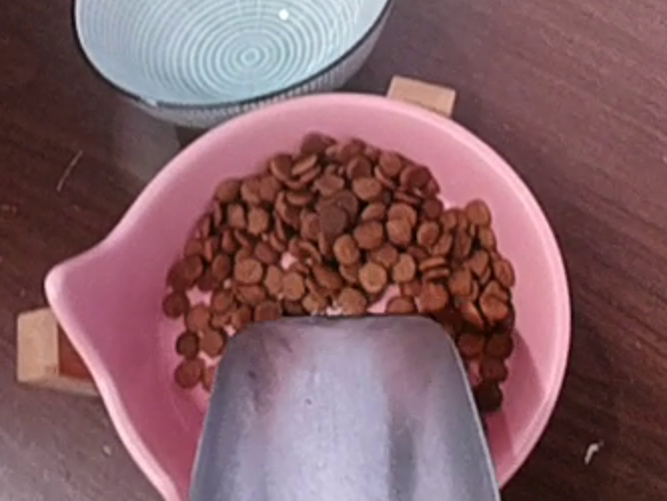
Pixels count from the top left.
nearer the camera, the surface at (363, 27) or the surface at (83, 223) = surface at (363, 27)
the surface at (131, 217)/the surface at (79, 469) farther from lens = surface at (79, 469)
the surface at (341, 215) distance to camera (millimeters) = 200
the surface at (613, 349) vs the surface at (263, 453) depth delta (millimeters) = 103
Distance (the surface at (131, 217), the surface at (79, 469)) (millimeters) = 96
